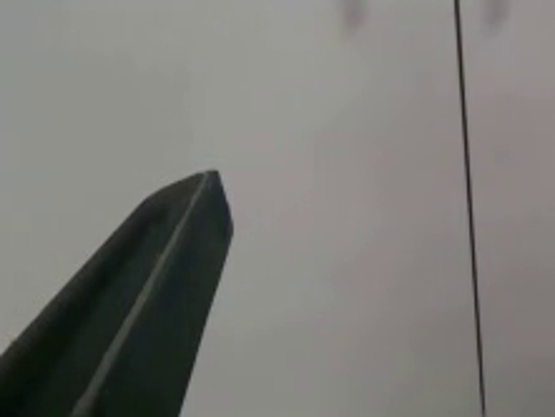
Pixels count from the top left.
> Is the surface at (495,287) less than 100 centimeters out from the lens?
Yes.
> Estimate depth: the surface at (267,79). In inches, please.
That's 19.5 inches.
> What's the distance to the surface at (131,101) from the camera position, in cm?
52.2 centimeters, roughly.
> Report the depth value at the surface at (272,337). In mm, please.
About 657 millimeters from the camera.
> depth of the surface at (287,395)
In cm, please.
Maybe 70.8 centimeters.
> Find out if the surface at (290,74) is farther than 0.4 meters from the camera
Yes.
